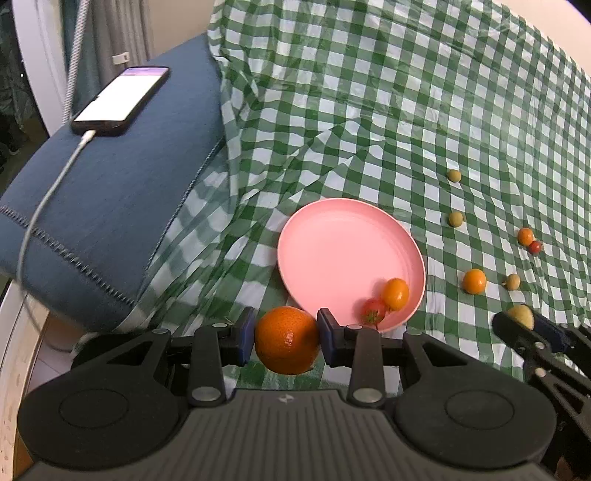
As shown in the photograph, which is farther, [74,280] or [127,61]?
[127,61]

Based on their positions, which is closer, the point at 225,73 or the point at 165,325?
the point at 165,325

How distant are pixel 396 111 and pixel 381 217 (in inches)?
12.62

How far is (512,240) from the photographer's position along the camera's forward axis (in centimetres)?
42.7

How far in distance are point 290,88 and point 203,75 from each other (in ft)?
0.739

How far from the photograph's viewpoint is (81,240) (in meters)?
0.183

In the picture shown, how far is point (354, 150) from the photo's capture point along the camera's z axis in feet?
1.604

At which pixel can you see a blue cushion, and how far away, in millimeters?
(111,207), 212 millimeters

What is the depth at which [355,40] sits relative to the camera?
18.31 inches

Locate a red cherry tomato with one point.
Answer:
[374,312]

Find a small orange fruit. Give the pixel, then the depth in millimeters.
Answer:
[395, 293], 307 millimeters

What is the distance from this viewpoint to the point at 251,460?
3.9 cm

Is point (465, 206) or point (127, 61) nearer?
point (465, 206)

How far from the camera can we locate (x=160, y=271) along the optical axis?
0.898 feet

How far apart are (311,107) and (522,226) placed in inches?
21.25

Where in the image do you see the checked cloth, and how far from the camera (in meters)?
(406, 111), 0.528 meters

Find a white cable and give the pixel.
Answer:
(48, 192)

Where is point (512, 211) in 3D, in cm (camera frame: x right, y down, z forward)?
(50.8, -8.0, 46.3)

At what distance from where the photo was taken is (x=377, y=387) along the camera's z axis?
62 mm

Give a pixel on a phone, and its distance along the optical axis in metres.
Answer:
[122,99], 0.245 metres

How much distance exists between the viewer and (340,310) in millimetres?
315

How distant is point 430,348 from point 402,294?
9.38 inches

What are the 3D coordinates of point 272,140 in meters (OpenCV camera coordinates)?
(-0.028, -0.191, 0.470)
